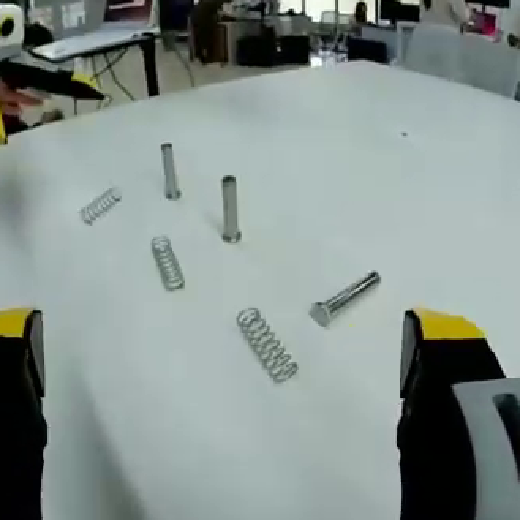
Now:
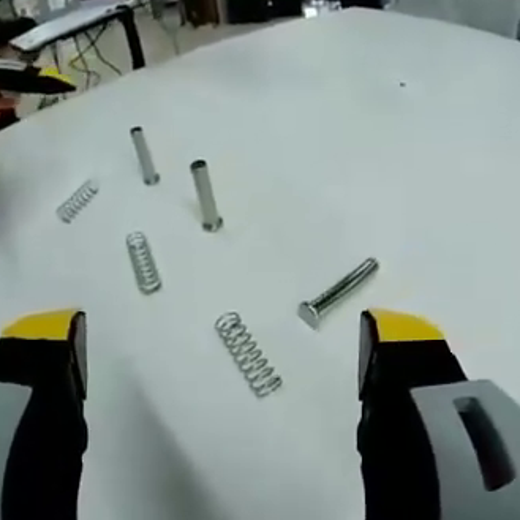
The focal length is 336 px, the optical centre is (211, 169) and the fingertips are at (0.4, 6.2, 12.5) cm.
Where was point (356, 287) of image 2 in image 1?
[361, 295]
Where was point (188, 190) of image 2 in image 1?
[211, 205]
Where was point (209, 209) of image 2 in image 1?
[231, 222]
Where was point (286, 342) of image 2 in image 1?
[301, 336]
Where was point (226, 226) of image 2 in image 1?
[244, 240]
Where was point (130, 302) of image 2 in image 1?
[154, 297]
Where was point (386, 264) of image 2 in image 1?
[386, 279]
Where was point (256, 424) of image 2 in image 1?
[273, 407]
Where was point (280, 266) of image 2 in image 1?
[294, 274]
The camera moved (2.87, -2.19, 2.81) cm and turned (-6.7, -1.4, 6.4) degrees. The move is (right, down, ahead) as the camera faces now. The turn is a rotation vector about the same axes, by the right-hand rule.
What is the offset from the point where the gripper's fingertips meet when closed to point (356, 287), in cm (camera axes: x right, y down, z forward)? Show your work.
Match in image 1: (361, 295)
Lens distortion: noticeable, but triangulation still works here
With the camera's turn undone = (361, 295) rotated by (6.7, 1.4, -6.4) degrees = (377, 236)
Shift in y = 236 - 287 = -51 px
Pixels from centre = 236 - 169 = 67 px
Depth = (focal length · move down - pixels from centre · move ahead) / shift = (336 · (-2.19) - 67 · 2.81) / (-51) = (-735.84 - 188.27) / (-51) = -924.11 / (-51) = 18.1 cm
Right of the camera ≈ 8.8 cm
Down from the camera ≈ 7.2 cm
From the fingertips = (right, down, depth) - fingertips = (8.8, 7.2, 18.1) - (0.4, 6.2, 12.5) = (8.4, 1.0, 5.6) cm
Between the fingers? no
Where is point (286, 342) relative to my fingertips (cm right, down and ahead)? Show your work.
Match in image 1: (301, 336)
Lens distortion: noticeable, but triangulation still works here
With the camera's turn undone = (301, 336) rotated by (6.7, 1.4, -6.4) degrees = (321, 280)
Shift in y = 280 - 342 = -62 px
Pixels from centre = 280 - 169 = 111 px
Depth = (focal length · move down - pixels from centre · move ahead) / shift = (336 · (-2.19) - 111 · 2.81) / (-62) = (-735.84 - 311.91) / (-62) = -1047.75 / (-62) = 16.9 cm
Right of the camera ≈ 4.3 cm
Down from the camera ≈ 9.8 cm
From the fingertips = (right, down, depth) - fingertips = (4.3, 9.8, 16.9) - (0.4, 6.2, 12.5) = (3.9, 3.6, 4.4) cm
Between the fingers? no
